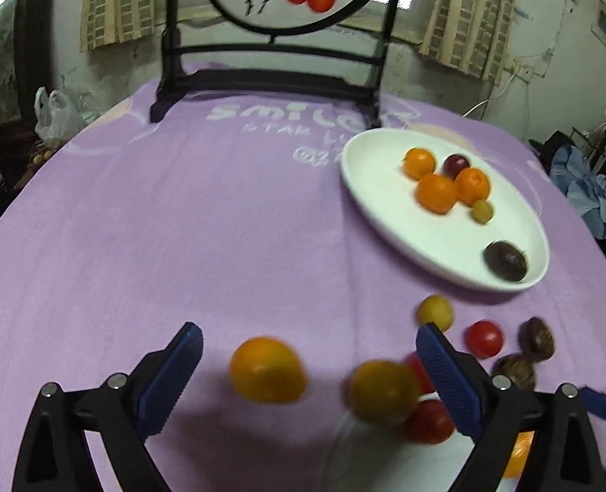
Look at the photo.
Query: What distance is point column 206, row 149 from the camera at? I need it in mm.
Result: 291 millimetres.
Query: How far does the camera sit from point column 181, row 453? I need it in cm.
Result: 10.9 centimetres.
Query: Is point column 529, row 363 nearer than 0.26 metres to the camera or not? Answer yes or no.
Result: Yes.
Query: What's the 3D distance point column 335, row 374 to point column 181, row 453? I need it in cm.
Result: 10.4 centimetres.
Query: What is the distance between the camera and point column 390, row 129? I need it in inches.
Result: 12.7 inches.
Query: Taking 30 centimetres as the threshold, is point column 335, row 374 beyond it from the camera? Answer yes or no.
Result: No.
